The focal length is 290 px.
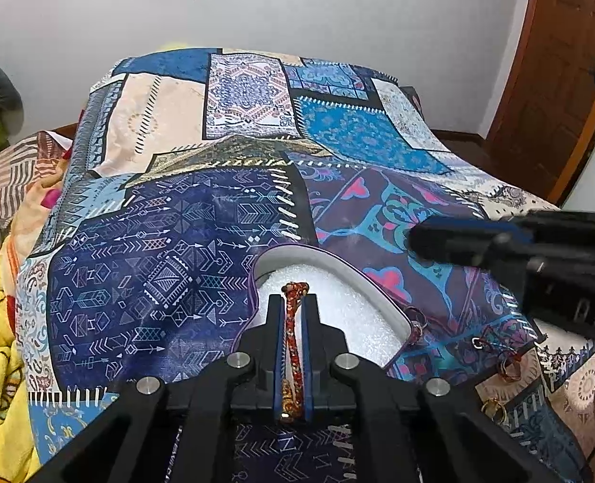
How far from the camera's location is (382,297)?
0.537 feet

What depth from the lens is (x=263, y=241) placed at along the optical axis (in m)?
0.210

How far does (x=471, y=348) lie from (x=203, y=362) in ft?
0.618

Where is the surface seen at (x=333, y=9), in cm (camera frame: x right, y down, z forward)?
(17.3, -108.0, 104.5)

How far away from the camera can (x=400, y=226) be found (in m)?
0.229

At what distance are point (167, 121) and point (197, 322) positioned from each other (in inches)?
15.67

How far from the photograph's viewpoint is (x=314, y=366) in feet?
0.260

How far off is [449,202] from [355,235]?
13.2cm

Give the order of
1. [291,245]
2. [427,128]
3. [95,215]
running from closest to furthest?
1. [291,245]
2. [95,215]
3. [427,128]

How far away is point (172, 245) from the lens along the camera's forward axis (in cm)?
18.3

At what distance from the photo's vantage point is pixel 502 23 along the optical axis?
1.164m

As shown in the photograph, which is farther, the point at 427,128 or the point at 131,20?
the point at 131,20

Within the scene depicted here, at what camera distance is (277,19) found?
3.395ft

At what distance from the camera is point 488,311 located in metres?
0.212

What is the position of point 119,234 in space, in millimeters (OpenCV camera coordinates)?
(-130, -4, 185)

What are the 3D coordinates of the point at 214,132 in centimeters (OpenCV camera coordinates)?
(-13.5, -17.8, 44.3)

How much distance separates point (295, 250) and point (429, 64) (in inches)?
69.37

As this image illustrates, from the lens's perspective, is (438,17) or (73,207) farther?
(438,17)

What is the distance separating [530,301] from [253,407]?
8.2cm

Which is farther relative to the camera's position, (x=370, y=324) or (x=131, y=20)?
(x=131, y=20)

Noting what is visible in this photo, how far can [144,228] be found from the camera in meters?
0.190

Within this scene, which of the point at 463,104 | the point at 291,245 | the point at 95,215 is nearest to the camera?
the point at 291,245

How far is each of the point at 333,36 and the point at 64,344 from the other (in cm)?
150.2
